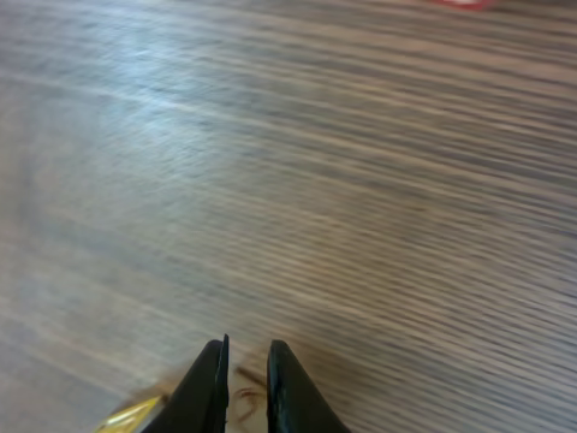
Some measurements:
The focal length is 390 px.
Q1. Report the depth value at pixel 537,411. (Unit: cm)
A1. Looks like 11.3 centimetres.

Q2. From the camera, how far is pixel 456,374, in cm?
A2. Around 11.6 centimetres.

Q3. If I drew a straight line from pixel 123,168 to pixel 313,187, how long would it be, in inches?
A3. Roughly 2.5 inches.

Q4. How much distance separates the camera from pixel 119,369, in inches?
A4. The camera is 5.4 inches from pixel 119,369.

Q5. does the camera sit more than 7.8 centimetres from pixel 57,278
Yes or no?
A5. Yes.

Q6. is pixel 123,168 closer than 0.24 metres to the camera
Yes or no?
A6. Yes.

